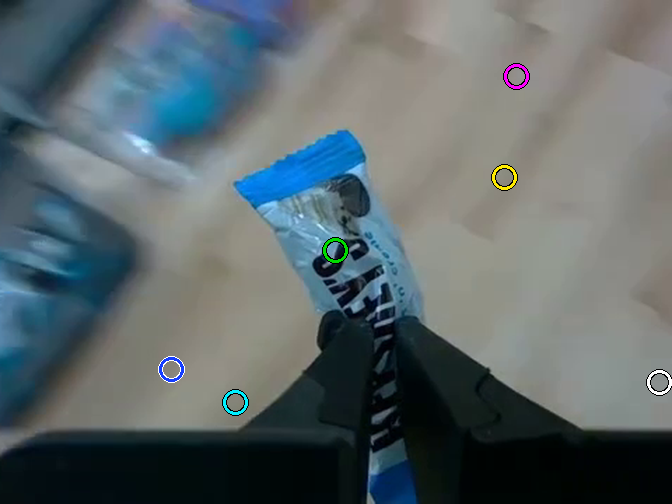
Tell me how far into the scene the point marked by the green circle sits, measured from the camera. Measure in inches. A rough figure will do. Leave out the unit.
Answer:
4
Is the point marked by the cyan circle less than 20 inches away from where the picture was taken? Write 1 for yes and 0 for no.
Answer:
1
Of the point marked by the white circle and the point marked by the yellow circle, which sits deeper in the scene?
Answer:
point marked by the yellow circle
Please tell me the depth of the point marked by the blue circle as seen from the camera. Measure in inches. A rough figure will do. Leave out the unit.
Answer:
12
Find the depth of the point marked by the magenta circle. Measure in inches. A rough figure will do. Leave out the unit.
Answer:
12
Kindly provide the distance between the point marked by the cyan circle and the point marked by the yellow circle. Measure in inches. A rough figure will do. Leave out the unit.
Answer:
9
